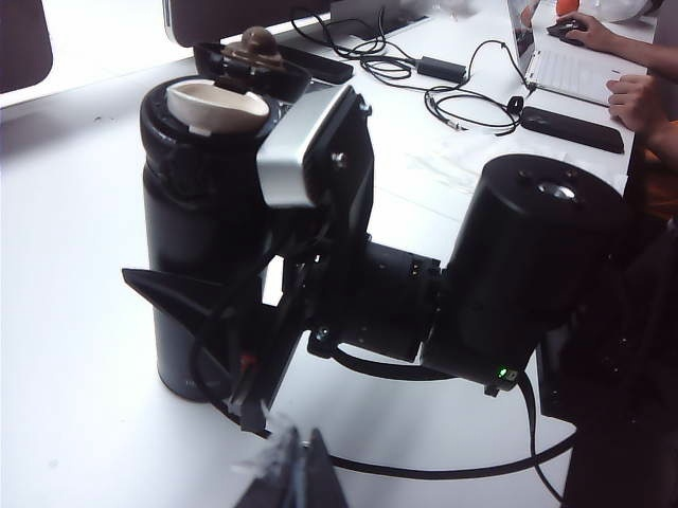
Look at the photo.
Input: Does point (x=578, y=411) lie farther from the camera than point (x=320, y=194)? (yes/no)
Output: Yes
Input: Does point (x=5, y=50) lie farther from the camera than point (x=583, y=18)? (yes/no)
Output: No
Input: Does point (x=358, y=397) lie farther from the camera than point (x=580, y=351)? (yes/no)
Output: Yes
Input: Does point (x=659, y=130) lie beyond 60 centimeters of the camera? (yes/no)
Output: Yes
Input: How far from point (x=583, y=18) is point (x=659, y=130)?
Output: 62 centimeters
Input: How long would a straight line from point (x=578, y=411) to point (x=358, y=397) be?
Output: 16 centimeters
